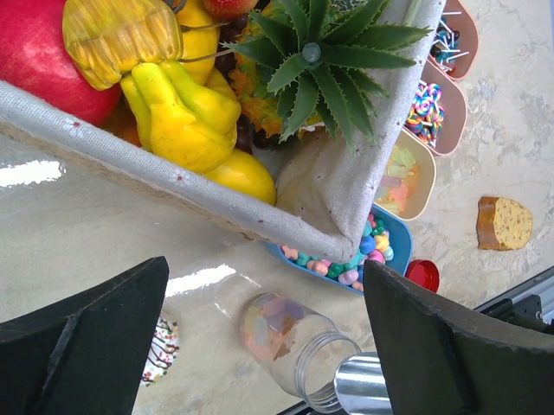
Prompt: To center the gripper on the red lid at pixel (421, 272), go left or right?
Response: Right, I think.

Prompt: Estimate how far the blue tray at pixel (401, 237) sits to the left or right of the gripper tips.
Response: 16.0cm right, roughly.

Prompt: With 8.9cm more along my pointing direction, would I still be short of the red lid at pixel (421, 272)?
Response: Yep.

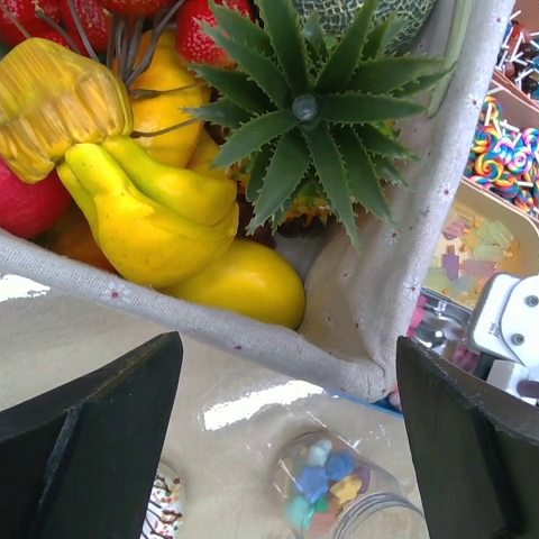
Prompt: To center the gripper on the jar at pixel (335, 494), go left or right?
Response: Right, I think.

